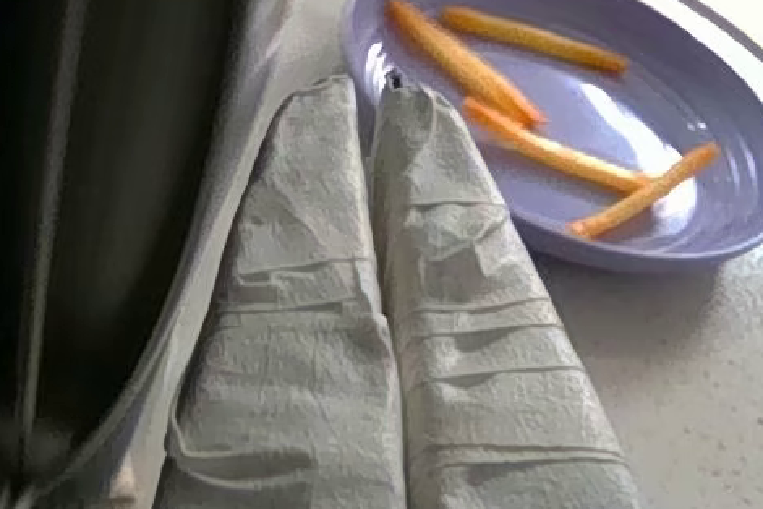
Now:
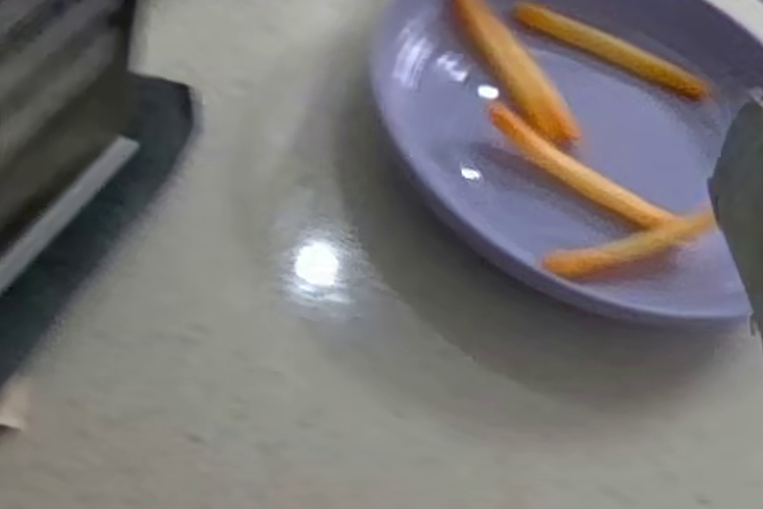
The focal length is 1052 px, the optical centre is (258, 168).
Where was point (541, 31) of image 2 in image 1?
[470, 31]
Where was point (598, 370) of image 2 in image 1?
[635, 325]
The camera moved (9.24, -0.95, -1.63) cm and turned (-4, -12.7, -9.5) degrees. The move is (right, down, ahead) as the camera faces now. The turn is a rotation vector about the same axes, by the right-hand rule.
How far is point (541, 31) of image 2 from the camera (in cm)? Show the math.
In image 1: (470, 31)
Lens distortion: small
Without the rotation = (470, 31) rotated by (4, 12.7, 9.5) degrees = (760, 3)
Shift in x = 760 − 541 = 219 px
Pixels from centre = 760 − 258 = 502 px
Depth = (focal length × move right − pixels from centre × move ahead) / shift = (1052 × 9.24 − 502 × (-1.63)) / 219 = (9720.48 − (-818.26)) / 219 = 10538.74 / 219 = 48.1 cm
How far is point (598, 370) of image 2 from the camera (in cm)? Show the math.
In image 1: (635, 325)
Lens distortion: small
Without the rotation = (635, 325) rotated by (4, 12.7, 9.5) degrees = (889, 350)
Shift in x = 889 − 598 = 291 px
Pixels from centre = 889 − 258 = 631 px
Depth = (focal length × move right − pixels from centre × move ahead) / shift = (1052 × 9.24 − 631 × (-1.63)) / 291 = (9720.48 − (-1028.53)) / 291 = 10749.01 / 291 = 36.9 cm
